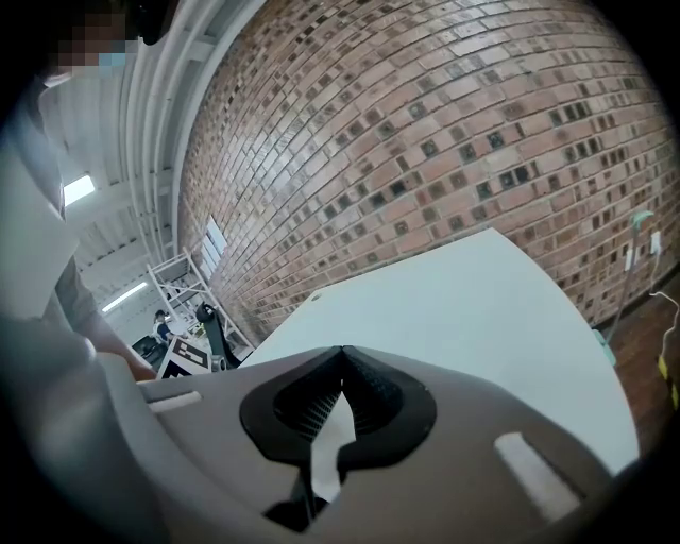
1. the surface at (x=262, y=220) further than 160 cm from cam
no
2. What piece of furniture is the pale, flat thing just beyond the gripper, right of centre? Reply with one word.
Table
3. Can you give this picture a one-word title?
Workshop
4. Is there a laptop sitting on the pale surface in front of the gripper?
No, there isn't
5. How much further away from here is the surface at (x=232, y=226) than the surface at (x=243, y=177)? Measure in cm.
24.0
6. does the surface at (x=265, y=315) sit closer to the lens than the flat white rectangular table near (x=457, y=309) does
no
